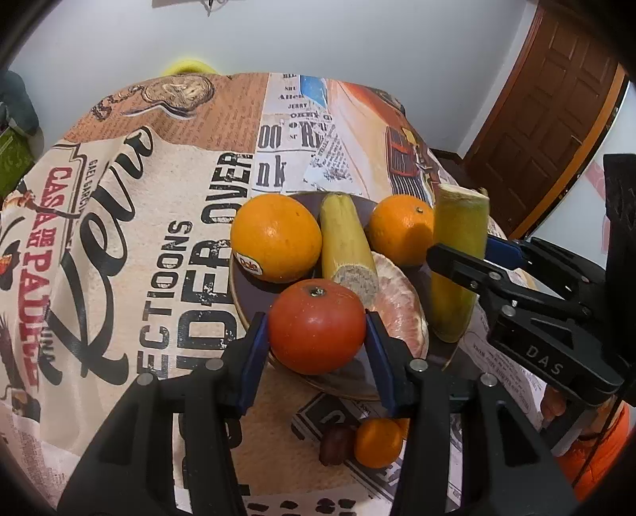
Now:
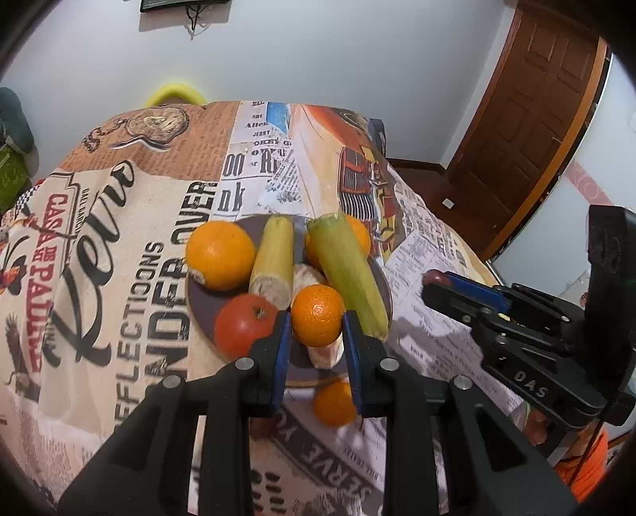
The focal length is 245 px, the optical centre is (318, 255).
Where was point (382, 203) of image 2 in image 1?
[431, 188]
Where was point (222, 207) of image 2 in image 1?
[261, 181]
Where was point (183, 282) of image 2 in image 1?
[223, 271]
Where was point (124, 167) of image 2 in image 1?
[141, 134]
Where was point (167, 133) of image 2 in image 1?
[190, 101]
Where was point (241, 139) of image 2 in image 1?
[275, 110]
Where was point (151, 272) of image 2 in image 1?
[178, 258]
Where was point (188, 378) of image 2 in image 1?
hidden
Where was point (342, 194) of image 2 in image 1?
[392, 176]
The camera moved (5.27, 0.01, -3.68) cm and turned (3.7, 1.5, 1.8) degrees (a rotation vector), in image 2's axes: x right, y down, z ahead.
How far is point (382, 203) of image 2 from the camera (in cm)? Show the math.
Same point in image 1: (431, 188)
Lens distortion: too large to triangulate
Estimated depth ≈ 36.4 cm
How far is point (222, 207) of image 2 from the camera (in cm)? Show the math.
Same point in image 1: (261, 181)
Lens distortion: too large to triangulate
Estimated depth ≈ 29.5 cm
